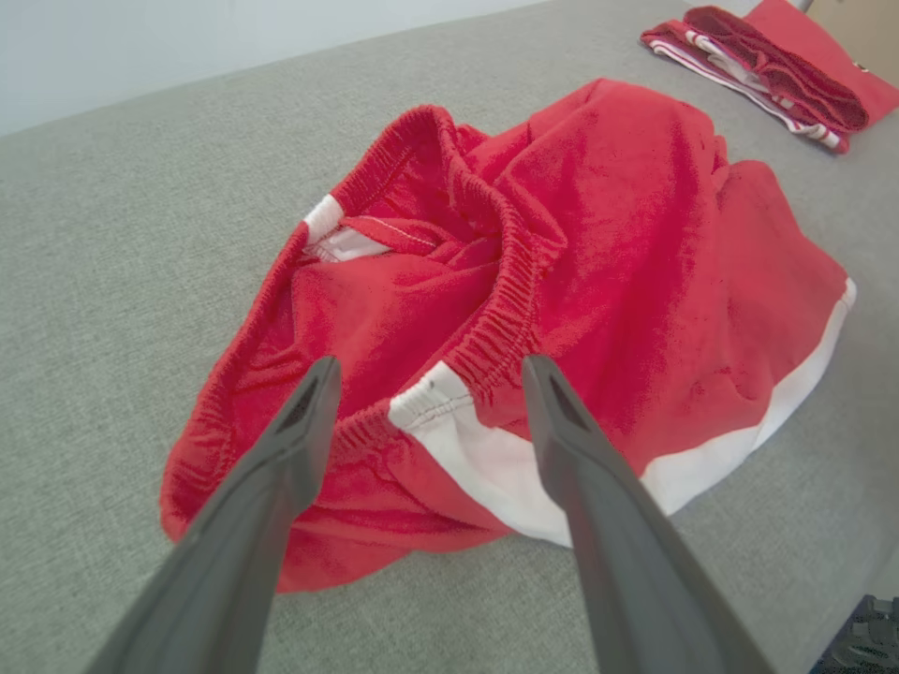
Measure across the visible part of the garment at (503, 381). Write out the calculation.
Physical span ≈ 16.5 cm
Opposite edges: (457, 125), (532, 537)
Apparent span = sqrt((532 - 457)^2 + (537 - 125)^2) = 419 px
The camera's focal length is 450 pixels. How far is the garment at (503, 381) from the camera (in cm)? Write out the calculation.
Depth = focal length * physical span / apparent span = 450 * 16.5 / 419 = 17.7 cm
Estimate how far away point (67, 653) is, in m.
0.132
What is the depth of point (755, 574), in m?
0.172
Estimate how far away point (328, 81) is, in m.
0.317
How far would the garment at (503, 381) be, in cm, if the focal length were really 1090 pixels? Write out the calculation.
Depth = focal length * physical span / apparent span = 1090 * 16.5 / 419 = 42.9 cm
